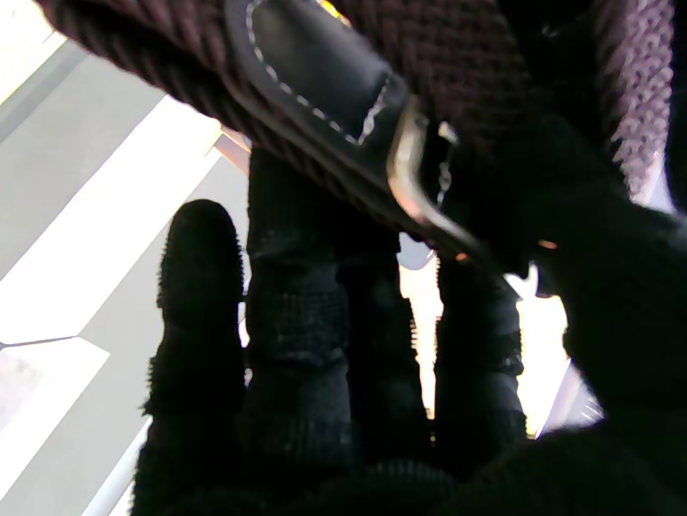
farther from camera: pixel column 73, row 432 or pixel column 505, row 314?
pixel column 73, row 432
which is deeper pixel column 544, row 176 or pixel column 5, row 68
pixel column 5, row 68
the depth at pixel column 489, row 117? Give it in centimetres. Number only.
7.8
How long would a straight line from pixel column 5, row 68 to pixel column 73, row 432 be? Give it in centimetres. Number only.
28.7
